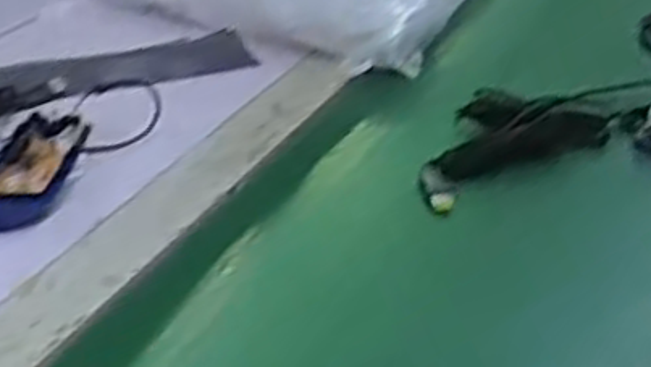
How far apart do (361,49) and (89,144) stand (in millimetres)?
284

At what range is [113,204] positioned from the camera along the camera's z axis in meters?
0.725

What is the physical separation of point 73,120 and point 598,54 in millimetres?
873

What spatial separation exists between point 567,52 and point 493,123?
678 millimetres

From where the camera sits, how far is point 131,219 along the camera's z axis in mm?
710

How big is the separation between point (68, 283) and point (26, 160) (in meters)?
0.114

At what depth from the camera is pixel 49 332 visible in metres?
0.604

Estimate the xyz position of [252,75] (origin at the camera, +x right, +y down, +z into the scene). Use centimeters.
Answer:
(-6.1, -9.1, 93.5)

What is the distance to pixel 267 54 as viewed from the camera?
0.963 metres

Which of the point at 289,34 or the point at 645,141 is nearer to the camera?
the point at 645,141

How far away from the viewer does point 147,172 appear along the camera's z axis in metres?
0.764

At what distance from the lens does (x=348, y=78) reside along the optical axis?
924mm

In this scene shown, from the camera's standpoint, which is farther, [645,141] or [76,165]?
[645,141]

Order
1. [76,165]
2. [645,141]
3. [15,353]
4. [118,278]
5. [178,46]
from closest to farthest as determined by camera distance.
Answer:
[15,353] < [118,278] < [76,165] < [645,141] < [178,46]

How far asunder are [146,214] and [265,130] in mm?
162

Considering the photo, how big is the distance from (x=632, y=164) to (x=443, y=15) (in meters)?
0.248

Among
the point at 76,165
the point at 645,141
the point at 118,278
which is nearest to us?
the point at 118,278

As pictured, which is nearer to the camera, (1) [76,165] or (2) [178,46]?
(1) [76,165]

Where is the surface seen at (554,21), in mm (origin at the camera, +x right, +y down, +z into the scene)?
(308, -217, 1518)

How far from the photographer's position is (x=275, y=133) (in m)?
0.844

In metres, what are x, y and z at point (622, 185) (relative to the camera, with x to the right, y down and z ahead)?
(0.239, 0.001, 0.912)

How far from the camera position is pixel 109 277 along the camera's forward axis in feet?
2.155

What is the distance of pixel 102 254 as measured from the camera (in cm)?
67.5
